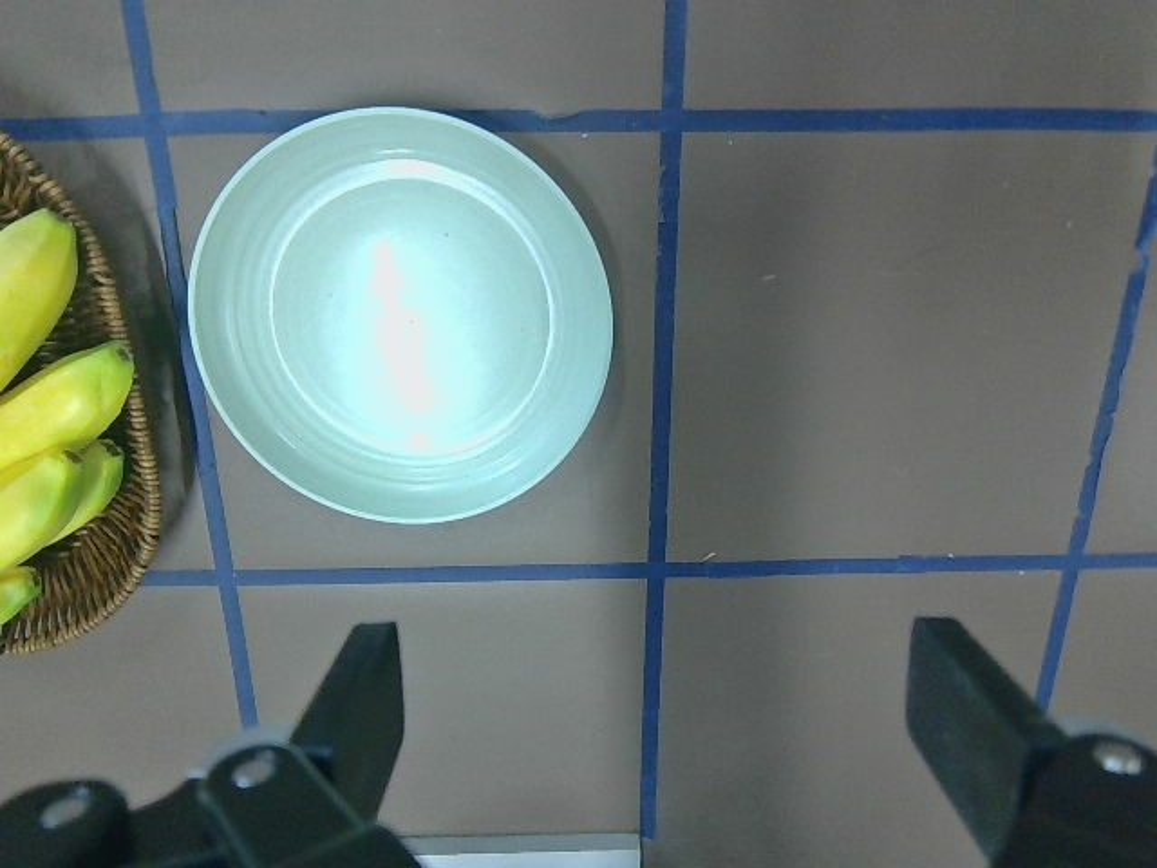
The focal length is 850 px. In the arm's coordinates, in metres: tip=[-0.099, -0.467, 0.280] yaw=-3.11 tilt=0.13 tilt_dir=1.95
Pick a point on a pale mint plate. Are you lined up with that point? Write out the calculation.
Pale mint plate: at (400, 297)
Where the gripper would land: (602, 334)
Offset right in the image ≈ -0.097 m
Offset up in the image ≈ 0.018 m
Image right, in the arm's axes = (cos(yaw), sin(yaw)) = (cos(-3.11), sin(-3.11)) = (-1.000, -0.032)
Image up, in the arm's axes = (-sin(yaw), cos(yaw)) = (0.032, -1.000)
Move = offset right × image right + offset up × image up = -0.097 × (-1.000, -0.032) + 0.018 × (0.032, -1.000) = (0.098, -0.015) m
Target = tip + move = (-0.099, -0.467) + (0.098, -0.015) = (-0.001, -0.482) m
Length of the move = √(0.098² + (-0.015)²) = 0.099 m
Lined up (within 0.02 m)? 0.099 ≥ 0.02, so no
